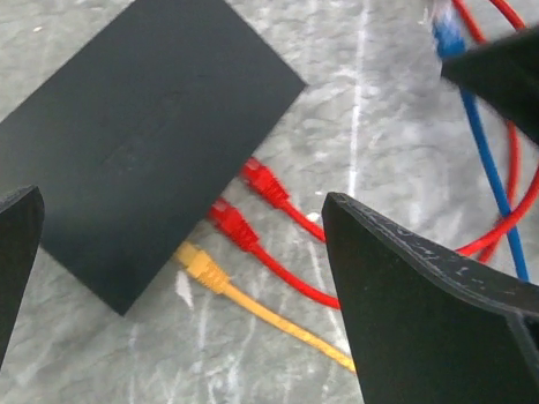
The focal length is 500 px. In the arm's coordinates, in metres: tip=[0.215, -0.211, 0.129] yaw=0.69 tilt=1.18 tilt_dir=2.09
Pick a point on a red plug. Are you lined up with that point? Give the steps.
Red plug: pixel (227, 218)
Going straight down, the gripper lands at: (112, 223)
Gap right in the picture ≈ 0.061 m
Gap up in the picture ≈ 0.006 m
Picture right, in the arm's axes = (cos(yaw), sin(yaw)) = (cos(0.69), sin(0.69)) = (0.771, 0.637)
Picture up, in the arm's axes = (-sin(yaw), cos(yaw)) = (-0.637, 0.771)
Move = gap right · picture right + gap up · picture up = 0.061 · (0.771, 0.637) + 0.006 · (-0.637, 0.771) = (0.043, 0.043) m
Goal = tip + move = (0.215, -0.211) + (0.043, 0.043) = (0.258, -0.168) m
Length of the move = √(0.043² + 0.043²) = 0.061 m
Lined up (within 0.02 m)? 0.061 ≥ 0.02, so no
